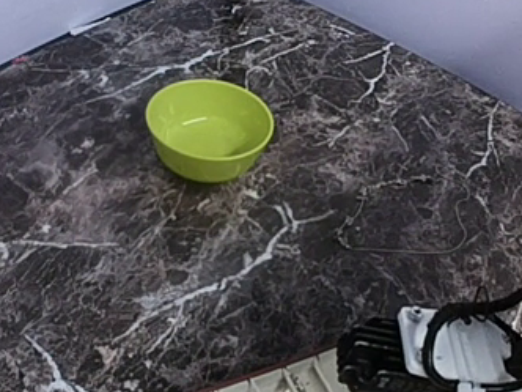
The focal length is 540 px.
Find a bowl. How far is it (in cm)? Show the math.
Position in the image: (211, 126)
Edge pixels: (150, 130), (272, 130)
Apparent span = 272 - 150 = 122 px
Real span ≈ 11.0 cm
Distance = focal length × real span / apparent span = 540 × 11.0 / 122 = 48.7 cm
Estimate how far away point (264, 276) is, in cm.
42.6
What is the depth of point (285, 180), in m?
0.51
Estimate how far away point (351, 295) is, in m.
0.42
